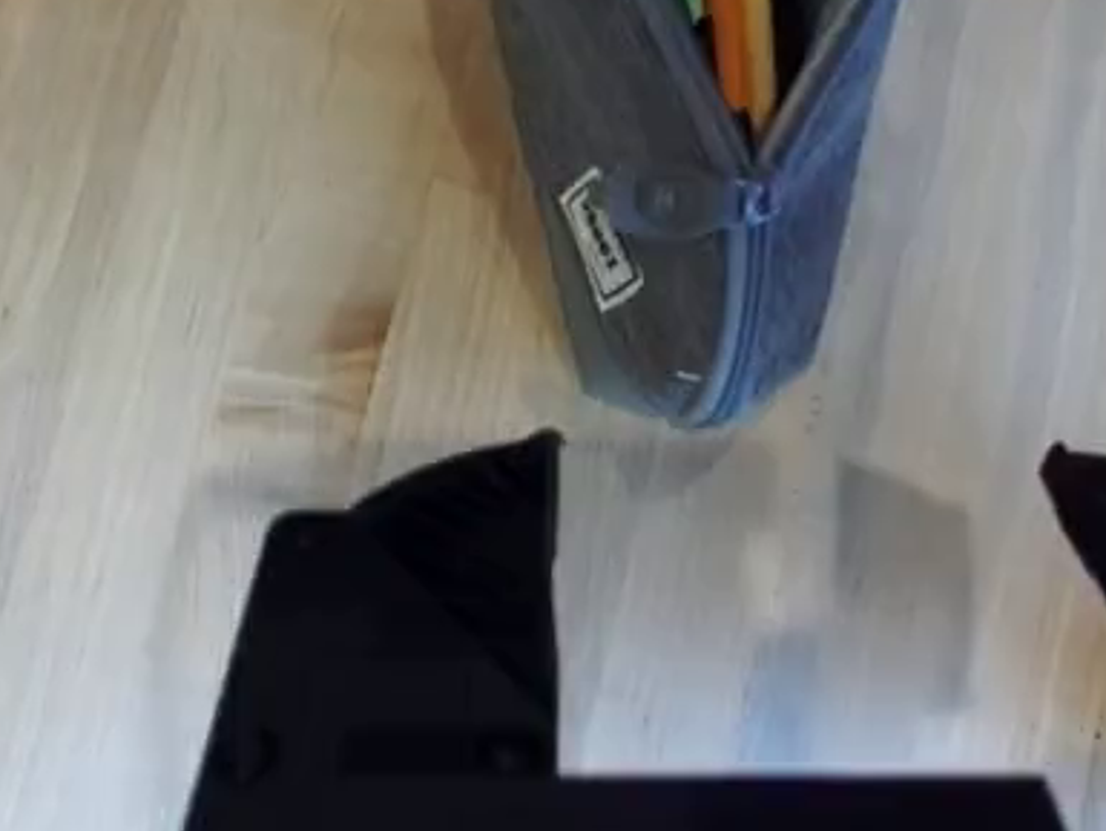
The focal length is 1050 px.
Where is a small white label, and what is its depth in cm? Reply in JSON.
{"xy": [616, 277], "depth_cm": 29.7}
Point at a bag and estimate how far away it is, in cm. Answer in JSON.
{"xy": [693, 219], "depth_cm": 26.1}
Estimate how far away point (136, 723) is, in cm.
32.0
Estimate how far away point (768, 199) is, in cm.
25.2
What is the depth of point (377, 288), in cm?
33.8
